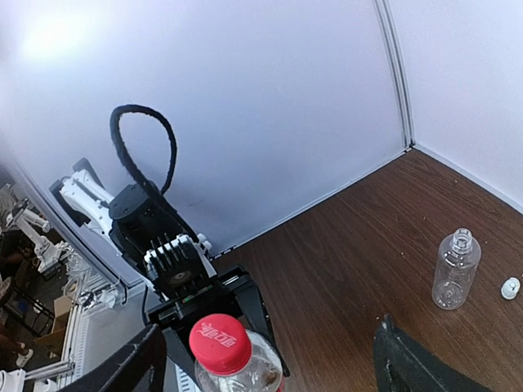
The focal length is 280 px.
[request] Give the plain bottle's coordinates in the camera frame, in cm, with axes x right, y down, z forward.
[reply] (27.0, 10.9, 32.1)
